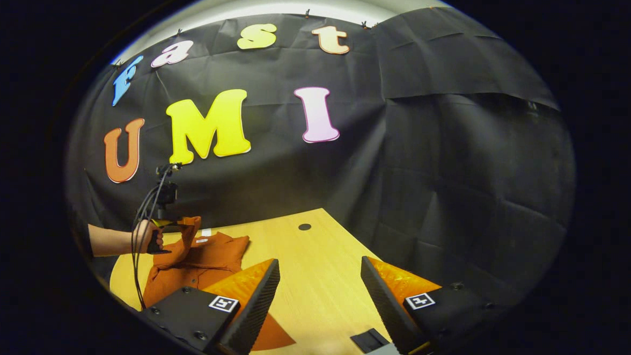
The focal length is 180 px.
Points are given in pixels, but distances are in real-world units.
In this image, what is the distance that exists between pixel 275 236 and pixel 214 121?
21.61 inches

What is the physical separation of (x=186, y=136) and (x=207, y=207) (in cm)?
34.3

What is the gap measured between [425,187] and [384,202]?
0.899 feet

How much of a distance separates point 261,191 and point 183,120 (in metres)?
0.481

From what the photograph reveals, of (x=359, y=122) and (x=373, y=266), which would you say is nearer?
(x=373, y=266)

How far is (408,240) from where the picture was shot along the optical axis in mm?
755

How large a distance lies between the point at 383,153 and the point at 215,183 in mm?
815

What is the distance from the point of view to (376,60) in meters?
0.728

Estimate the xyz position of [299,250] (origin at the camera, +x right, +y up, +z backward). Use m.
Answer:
(-0.054, -0.267, -0.508)

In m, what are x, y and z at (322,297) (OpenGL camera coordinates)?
(0.015, -0.320, -0.310)

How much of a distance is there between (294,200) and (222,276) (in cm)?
48.7

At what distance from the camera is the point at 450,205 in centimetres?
56.6

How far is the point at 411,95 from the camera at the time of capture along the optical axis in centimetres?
64.4

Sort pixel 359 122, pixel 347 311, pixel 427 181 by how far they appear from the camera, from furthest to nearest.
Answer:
pixel 359 122 → pixel 427 181 → pixel 347 311

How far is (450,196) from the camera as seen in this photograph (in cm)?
56.9

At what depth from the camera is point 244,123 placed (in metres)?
0.591

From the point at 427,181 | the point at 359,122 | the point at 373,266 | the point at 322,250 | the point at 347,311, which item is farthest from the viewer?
the point at 359,122

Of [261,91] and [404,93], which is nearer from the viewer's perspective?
[261,91]

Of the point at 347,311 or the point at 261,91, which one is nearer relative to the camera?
the point at 347,311

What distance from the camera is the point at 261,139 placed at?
2.061ft

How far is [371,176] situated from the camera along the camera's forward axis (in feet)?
2.857

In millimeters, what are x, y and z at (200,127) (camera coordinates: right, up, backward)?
(-437, 224, -523)

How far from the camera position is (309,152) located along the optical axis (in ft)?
2.353
